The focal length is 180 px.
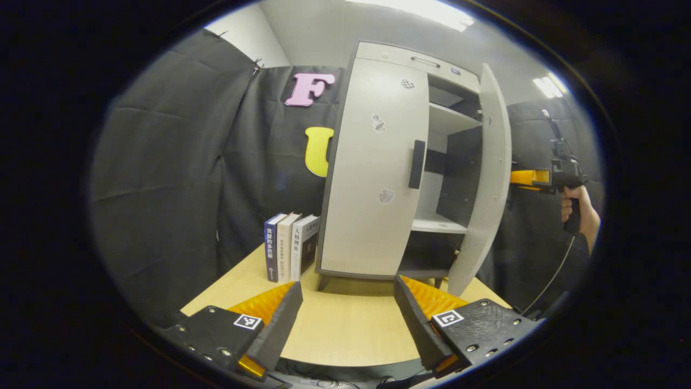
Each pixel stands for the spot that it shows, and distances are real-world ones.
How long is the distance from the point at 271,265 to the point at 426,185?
28.58 inches

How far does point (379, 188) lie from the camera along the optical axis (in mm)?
481

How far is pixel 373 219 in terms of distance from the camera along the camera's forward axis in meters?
0.499

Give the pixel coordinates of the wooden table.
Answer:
(345,329)

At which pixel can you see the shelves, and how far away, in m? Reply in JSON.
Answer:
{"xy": [442, 224], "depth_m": 0.557}

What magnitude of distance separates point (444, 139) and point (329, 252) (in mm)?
719

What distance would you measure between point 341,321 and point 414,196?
0.510 meters

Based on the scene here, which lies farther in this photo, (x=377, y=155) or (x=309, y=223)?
(x=309, y=223)

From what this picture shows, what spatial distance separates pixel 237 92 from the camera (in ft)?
2.460

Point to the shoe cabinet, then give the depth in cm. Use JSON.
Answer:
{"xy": [372, 162], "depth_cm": 46.8}

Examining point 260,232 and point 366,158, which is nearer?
point 366,158

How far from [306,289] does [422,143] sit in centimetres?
68.4

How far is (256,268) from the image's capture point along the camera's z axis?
2.001ft

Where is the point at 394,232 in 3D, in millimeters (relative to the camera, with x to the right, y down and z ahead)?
(154, 126, 507)

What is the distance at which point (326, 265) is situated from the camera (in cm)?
53.0

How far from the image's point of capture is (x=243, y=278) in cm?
51.9

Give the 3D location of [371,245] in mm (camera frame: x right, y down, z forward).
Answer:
(83, 173, 515)

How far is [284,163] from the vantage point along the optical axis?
936 millimetres

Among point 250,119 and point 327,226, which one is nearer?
point 327,226

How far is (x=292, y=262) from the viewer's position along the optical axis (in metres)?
0.588
